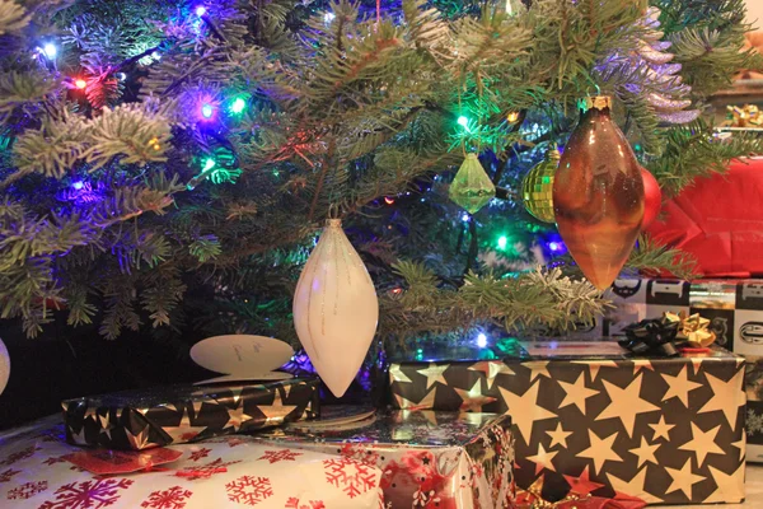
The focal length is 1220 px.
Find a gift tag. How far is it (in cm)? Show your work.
Pixel: (242, 358)
Edge pixels: (191, 354), (289, 359)
Apparent size = sqrt((289 - 191)^2 + (359 - 354)^2) = 98 px
Actual size: about 8.6 cm
Depth = focal length * actual size / apparent size = 1220 * 8.6 / 98 = 107.1 cm
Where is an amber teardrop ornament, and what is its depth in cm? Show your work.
Pixel: (599, 194)
Edge pixels: (597, 97), (602, 288)
Apparent size = sqrt((602 - 597)^2 + (288 - 97)^2) = 191 px
Actual size: about 13.8 cm
Depth = focal length * actual size / apparent size = 1220 * 13.8 / 191 = 88.1 cm
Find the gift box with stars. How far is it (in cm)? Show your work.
Pixel: (603, 418)
Edge pixels: (389, 377), (743, 443)
Apparent size = sqrt((743 - 389)^2 + (443 - 377)^2) = 360 px
Actual size: about 34.2 cm
Depth = focal length * actual size / apparent size = 1220 * 34.2 / 360 = 115.9 cm
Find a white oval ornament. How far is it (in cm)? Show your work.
Pixel: (336, 309)
Edge pixels: (332, 219), (338, 396)
Apparent size = sqrt((338 - 332)^2 + (396 - 219)^2) = 177 px
Actual size: about 13.3 cm
Depth = focal length * actual size / apparent size = 1220 * 13.3 / 177 = 91.7 cm
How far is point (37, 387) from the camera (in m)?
1.15
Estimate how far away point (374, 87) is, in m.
0.83
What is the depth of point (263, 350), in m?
1.06
